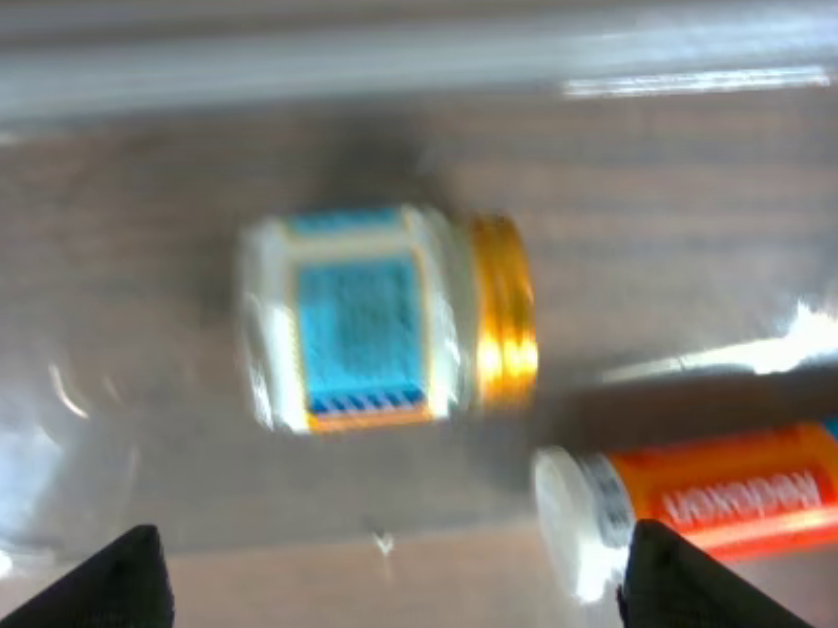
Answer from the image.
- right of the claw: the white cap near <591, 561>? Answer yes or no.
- yes
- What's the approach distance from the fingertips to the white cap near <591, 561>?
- Approximately 45 millimetres.
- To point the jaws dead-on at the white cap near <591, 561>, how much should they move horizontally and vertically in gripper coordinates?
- 43 millimetres to the right and 46 millimetres down.
